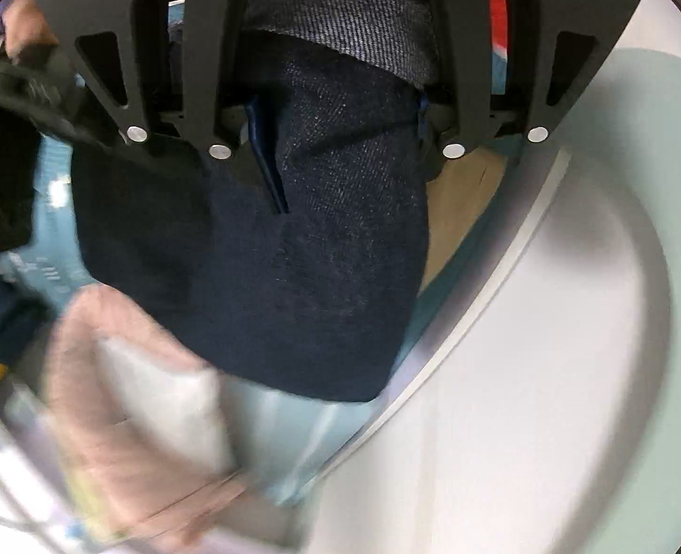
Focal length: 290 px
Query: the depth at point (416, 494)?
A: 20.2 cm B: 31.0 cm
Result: A
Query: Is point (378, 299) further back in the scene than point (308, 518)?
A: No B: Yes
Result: A
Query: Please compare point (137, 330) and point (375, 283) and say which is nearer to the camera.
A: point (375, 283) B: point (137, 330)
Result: A
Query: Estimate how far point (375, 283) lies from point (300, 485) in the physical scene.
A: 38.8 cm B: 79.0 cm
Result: B
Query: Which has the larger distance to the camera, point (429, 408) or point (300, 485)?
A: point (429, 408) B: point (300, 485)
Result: B
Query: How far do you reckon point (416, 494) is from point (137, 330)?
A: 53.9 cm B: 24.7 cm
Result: A
